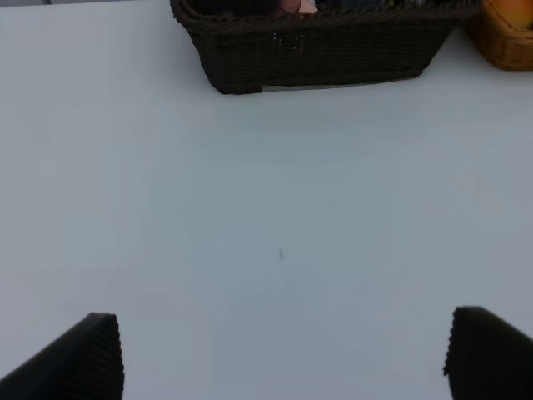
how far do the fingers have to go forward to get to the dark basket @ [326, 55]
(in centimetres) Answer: 38.4 cm
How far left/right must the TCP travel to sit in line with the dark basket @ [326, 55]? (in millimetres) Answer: 50 mm to the right
